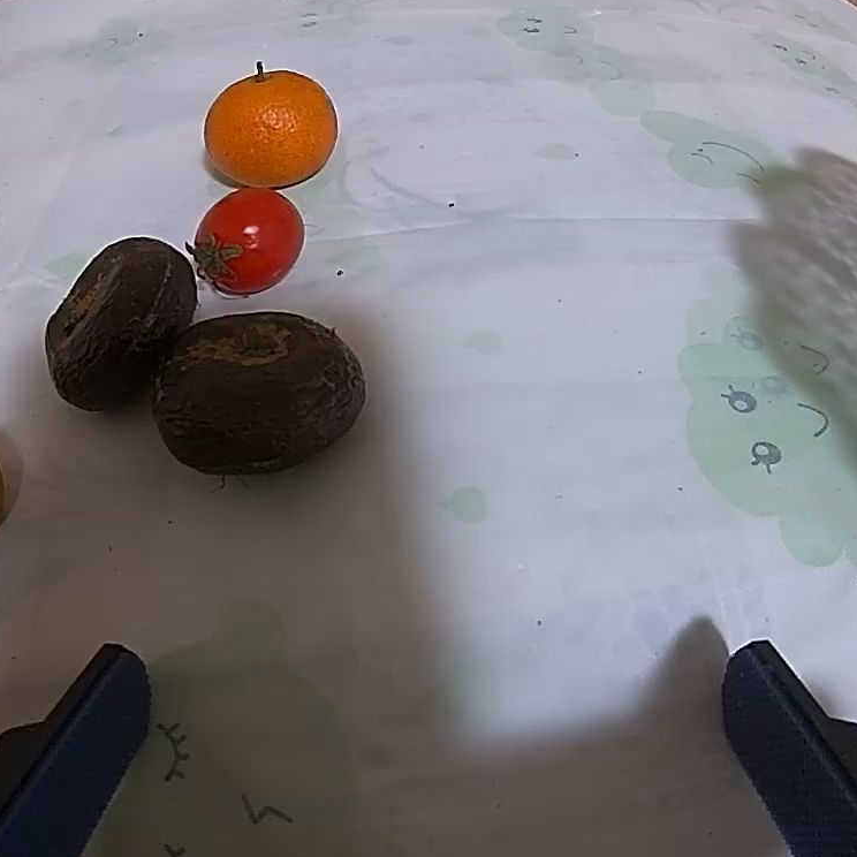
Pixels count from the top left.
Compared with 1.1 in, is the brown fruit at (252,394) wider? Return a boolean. True
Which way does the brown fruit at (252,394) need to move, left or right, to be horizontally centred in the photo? Right.
